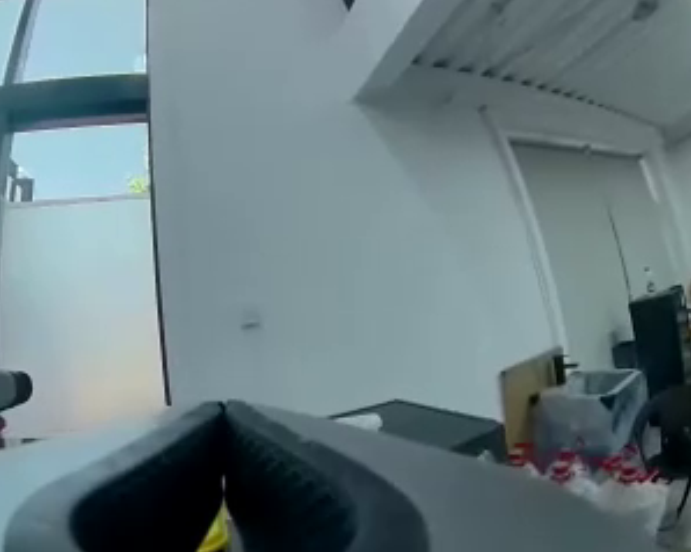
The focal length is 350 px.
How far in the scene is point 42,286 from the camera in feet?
4.128

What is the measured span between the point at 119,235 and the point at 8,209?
0.648 metres

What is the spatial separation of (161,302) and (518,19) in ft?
8.301

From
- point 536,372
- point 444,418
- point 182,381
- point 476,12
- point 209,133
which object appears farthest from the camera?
point 536,372

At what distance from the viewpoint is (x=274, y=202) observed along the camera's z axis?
61.46 inches

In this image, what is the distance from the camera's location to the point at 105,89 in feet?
4.752

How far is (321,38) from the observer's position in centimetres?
189.9

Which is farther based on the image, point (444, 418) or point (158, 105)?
point (158, 105)

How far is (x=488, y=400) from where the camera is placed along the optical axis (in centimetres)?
195.4

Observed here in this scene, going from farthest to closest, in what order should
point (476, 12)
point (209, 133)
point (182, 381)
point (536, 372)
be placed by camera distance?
point (536, 372) → point (476, 12) → point (209, 133) → point (182, 381)

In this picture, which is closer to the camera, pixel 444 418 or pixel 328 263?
pixel 444 418

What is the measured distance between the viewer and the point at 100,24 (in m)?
1.539

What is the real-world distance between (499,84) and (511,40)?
1.487 ft

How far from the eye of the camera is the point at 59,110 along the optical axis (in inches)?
52.38

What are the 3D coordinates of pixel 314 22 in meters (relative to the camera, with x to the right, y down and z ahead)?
(-0.102, -1.597, 1.911)

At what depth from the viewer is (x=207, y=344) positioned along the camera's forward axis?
1.329 meters

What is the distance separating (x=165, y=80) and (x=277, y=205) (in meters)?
0.870

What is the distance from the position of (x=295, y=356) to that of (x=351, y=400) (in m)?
0.331

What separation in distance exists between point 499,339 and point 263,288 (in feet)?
4.574

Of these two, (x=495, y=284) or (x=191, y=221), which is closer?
(x=191, y=221)

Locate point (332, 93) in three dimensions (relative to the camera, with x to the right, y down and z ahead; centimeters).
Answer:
(-2.7, -101.2, 183.8)

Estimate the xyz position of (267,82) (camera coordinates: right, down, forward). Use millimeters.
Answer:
(-363, -1030, 1663)

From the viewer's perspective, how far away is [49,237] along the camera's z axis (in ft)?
4.278
